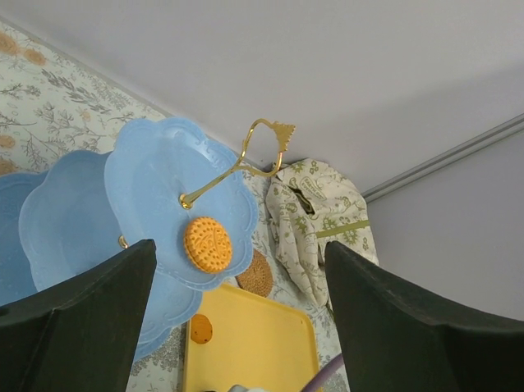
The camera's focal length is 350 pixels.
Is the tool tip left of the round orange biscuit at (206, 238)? No
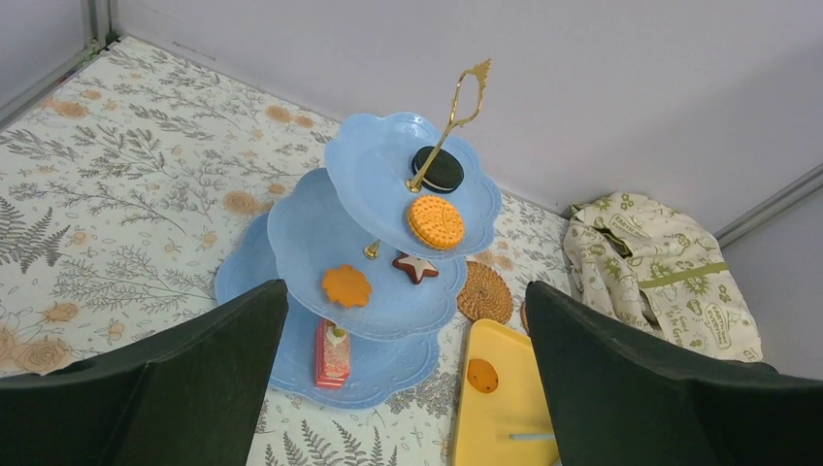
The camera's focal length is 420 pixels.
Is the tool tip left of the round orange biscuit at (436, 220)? Yes
